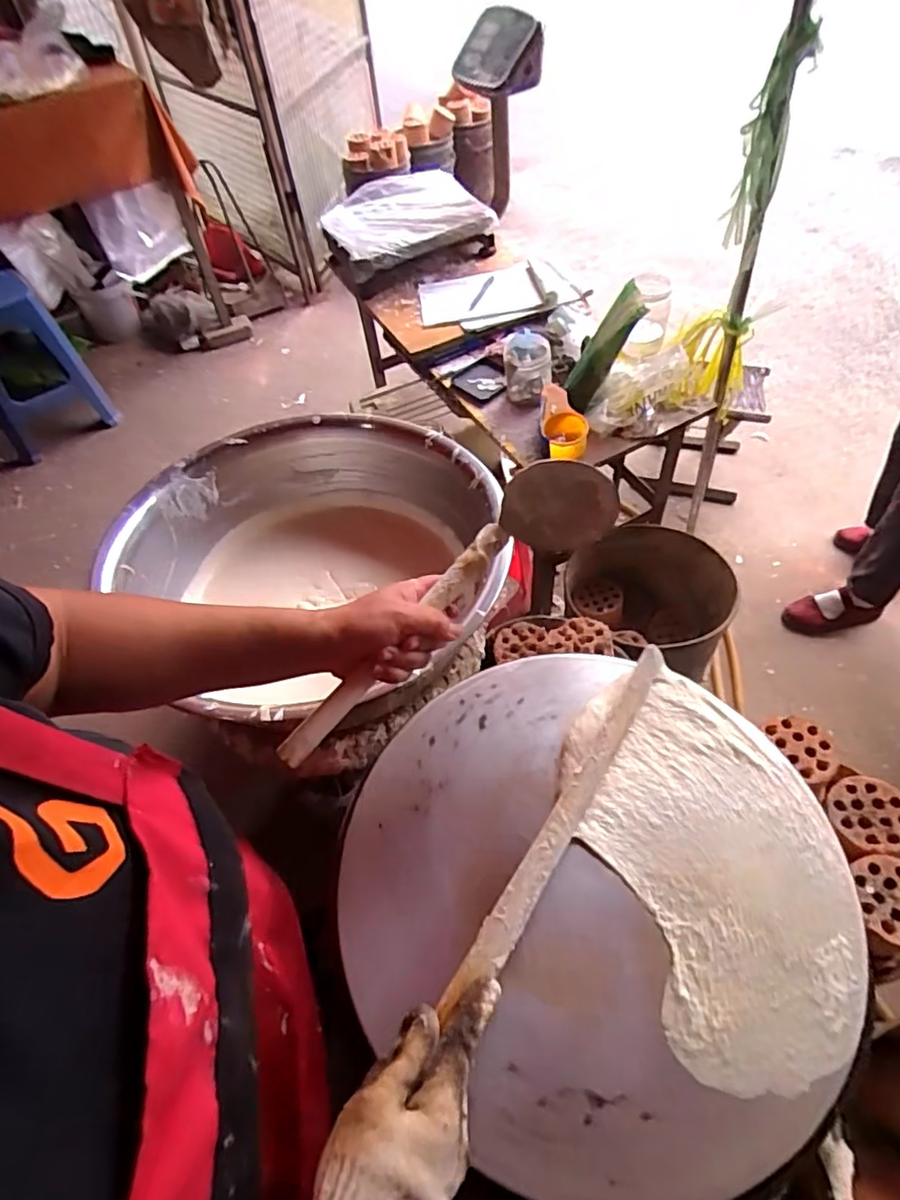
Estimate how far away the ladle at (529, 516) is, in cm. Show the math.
Edges: (279, 748), (616, 491)
Actual size ≈ 35.1 cm
Size in pixels = √((616 − 279)² + (748 − 491)²) = 424 px
Focal length ≈ 610 px
Depth = focal length × actual size ÷ size in pixels = 610 × 35.1 ÷ 424 = 50.5 cm
